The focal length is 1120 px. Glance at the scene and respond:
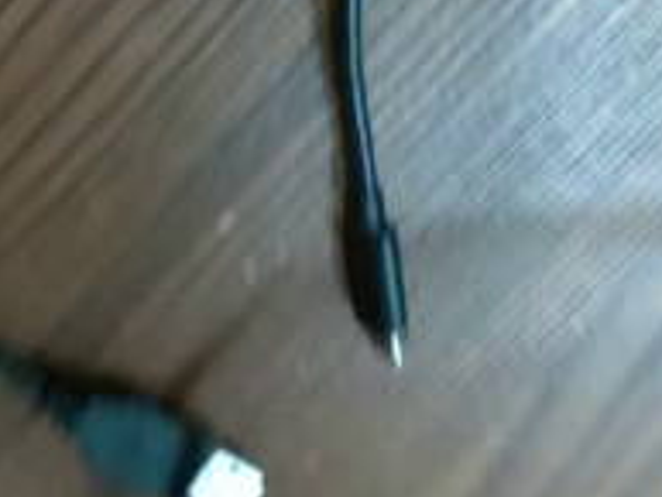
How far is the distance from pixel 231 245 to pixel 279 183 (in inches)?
0.60

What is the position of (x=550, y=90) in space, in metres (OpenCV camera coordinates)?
(0.042, -0.030, 0.208)

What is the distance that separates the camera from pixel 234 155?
0.204 metres

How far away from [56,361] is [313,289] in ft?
0.164

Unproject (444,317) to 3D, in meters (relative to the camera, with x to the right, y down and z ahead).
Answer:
(0.024, 0.014, 0.231)

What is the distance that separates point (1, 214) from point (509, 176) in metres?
0.093

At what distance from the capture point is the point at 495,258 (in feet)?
0.742

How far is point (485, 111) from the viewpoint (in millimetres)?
208

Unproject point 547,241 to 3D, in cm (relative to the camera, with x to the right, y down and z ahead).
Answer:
(4.5, -0.1, 22.6)

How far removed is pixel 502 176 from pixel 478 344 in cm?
4.0

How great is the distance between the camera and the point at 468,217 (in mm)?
220

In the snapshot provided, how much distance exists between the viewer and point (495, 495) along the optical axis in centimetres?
26.1

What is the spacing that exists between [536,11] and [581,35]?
0.011 metres

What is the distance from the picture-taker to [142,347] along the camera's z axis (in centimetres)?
22.2

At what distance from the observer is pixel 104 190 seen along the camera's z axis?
8.02 inches

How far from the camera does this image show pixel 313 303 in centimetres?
22.4

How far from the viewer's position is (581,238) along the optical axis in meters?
0.227
